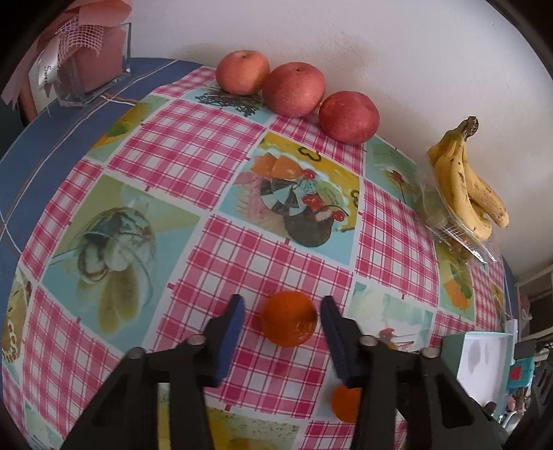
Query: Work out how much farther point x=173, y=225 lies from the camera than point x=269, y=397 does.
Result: 2.5 cm.
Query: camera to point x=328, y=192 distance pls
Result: 19.3 cm.
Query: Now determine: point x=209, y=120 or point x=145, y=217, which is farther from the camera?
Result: Point x=209, y=120.
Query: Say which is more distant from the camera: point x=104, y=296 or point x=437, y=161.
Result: Point x=437, y=161.
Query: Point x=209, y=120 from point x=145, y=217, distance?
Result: 12.4 cm.
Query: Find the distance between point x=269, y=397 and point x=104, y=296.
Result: 13.4 cm.
